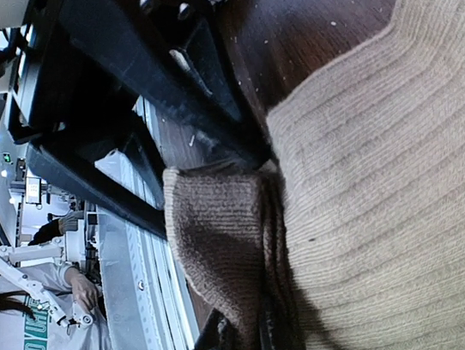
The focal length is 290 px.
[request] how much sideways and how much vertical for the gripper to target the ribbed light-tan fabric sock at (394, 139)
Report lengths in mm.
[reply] 36 to the right, 64 up
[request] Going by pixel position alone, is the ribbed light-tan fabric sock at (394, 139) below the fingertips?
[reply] no
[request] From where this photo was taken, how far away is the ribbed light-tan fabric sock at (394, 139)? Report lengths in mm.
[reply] 66
